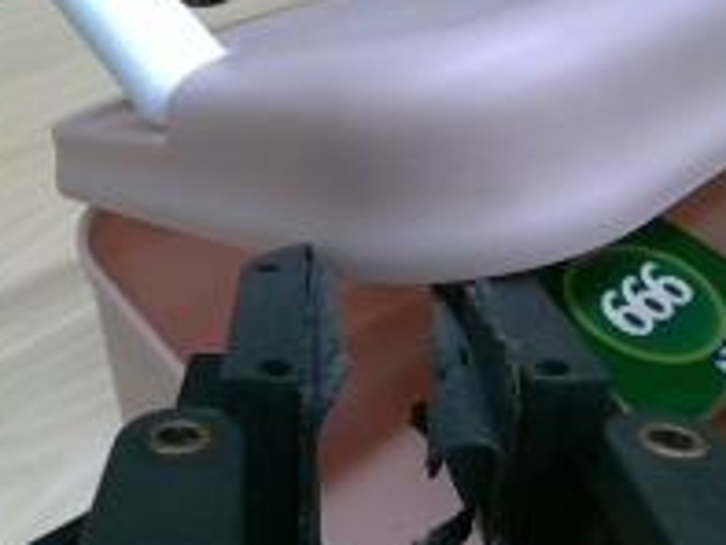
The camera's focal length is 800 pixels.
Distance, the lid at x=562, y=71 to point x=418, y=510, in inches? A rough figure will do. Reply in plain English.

Point x=418, y=510 lies at a distance from the lid at x=562, y=71 of about 9 in.

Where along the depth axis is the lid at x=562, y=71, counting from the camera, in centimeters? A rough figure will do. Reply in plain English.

The z-distance from the camera to the lid at x=562, y=71 is 10 cm.

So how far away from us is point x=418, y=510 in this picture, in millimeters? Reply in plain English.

The distance between the lens and point x=418, y=510 is 302 mm.

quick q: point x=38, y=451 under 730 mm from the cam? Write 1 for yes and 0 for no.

1

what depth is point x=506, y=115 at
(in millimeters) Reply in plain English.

The depth of point x=506, y=115 is 93 mm.

